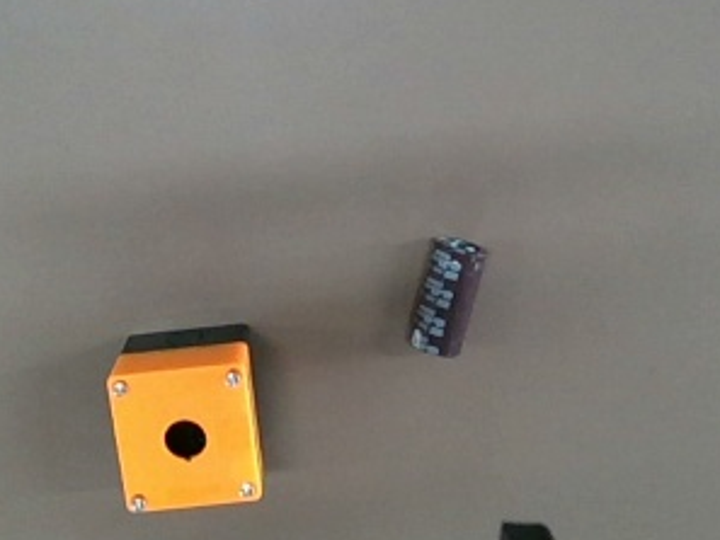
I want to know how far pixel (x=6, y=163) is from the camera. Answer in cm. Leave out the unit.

50.4

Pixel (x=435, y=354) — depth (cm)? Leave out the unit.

55.8

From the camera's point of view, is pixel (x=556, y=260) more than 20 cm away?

yes

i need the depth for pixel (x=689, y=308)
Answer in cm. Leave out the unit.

56.5

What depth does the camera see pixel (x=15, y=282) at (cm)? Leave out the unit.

52.4

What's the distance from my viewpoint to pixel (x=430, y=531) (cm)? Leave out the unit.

59.3

